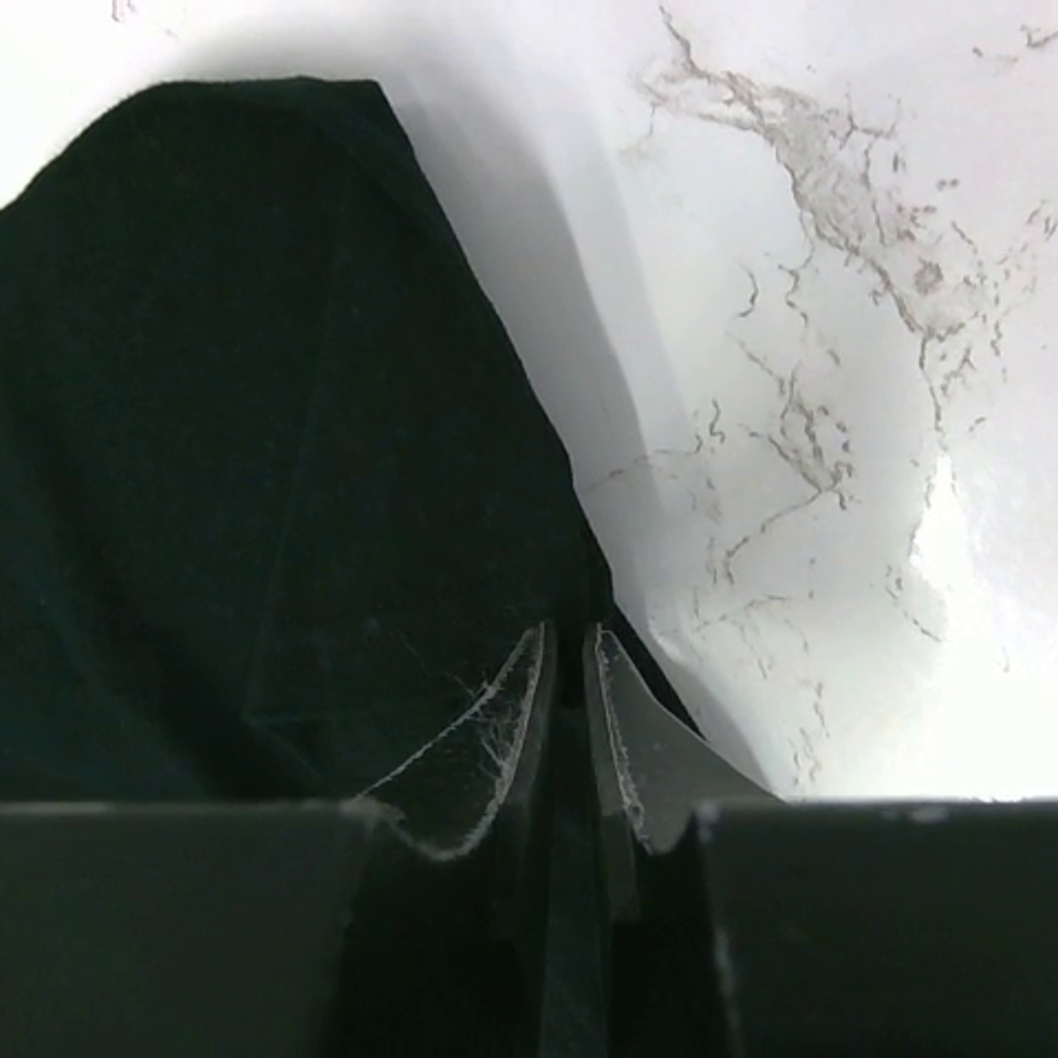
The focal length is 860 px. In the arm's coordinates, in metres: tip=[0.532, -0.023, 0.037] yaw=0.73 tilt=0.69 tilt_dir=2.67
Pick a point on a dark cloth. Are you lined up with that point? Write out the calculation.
Dark cloth: at (234, 508)
Where the gripper would land, going straight down: (582, 635)
Gap right in the picture ~ -0.076 m
Gap up in the picture ~ 0.018 m
Picture right, in the arm's axes = (cos(yaw), sin(yaw)) = (cos(0.73), sin(0.73)) = (0.745, 0.667)
Picture up, in the arm's axes = (-sin(yaw), cos(yaw)) = (-0.667, 0.745)
Move = gap right * picture right + gap up * picture up = -0.076 * (0.745, 0.667) + 0.018 * (-0.667, 0.745) = (-0.069, -0.037) m
Goal = tip + move = (0.532, -0.023) + (-0.069, -0.037) = (0.463, -0.060) m
Distance to move = sqrt((-0.069)**2 + (-0.037)**2) = 0.078 m
Lined up (within 0.02 m)? 0.078 >= 0.02, so no
